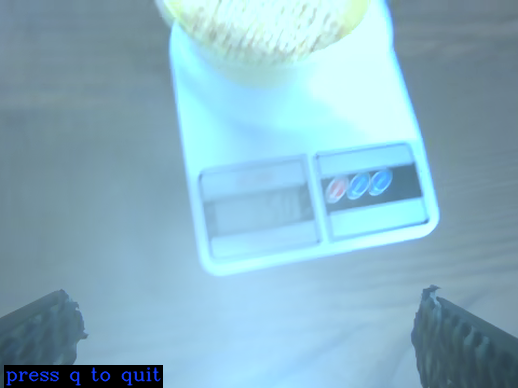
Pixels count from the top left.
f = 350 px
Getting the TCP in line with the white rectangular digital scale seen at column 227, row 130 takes 1.5cm left and 1.1cm up.
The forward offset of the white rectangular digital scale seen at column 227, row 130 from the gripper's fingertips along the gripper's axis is 14.6cm.
